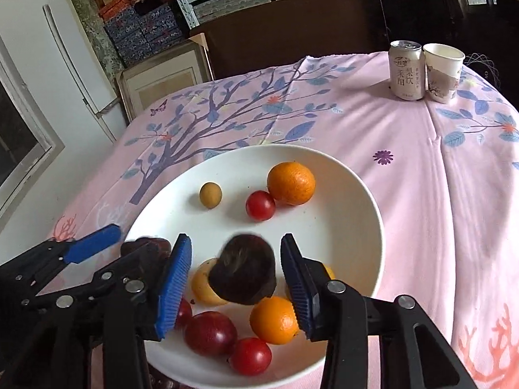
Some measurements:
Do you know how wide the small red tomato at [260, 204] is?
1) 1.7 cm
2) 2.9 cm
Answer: 2
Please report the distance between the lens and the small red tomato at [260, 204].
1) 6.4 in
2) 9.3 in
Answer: 2
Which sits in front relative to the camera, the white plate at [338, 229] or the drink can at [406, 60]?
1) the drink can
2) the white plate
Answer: 2
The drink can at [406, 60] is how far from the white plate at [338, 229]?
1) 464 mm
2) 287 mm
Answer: 2
